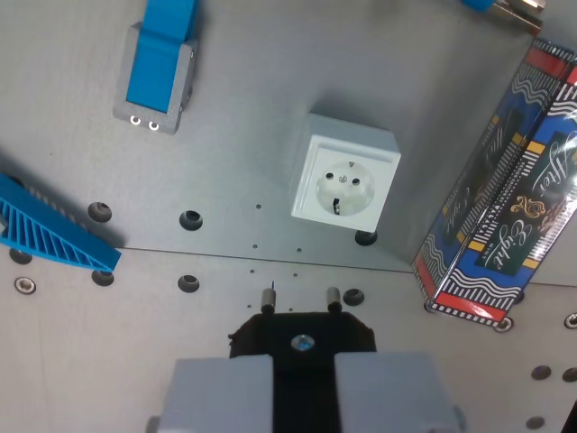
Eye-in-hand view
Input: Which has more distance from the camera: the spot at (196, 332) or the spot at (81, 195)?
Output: The spot at (196, 332)
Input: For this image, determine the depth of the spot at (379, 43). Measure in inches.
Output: 14.4 inches
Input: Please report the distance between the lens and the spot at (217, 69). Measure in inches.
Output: 14.7 inches
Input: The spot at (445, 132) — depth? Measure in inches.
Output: 15.6 inches
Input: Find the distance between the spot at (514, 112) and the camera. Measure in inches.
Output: 14.3 inches
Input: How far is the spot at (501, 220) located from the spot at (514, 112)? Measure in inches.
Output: 2.9 inches
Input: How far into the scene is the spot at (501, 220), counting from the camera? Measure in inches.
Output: 14.3 inches
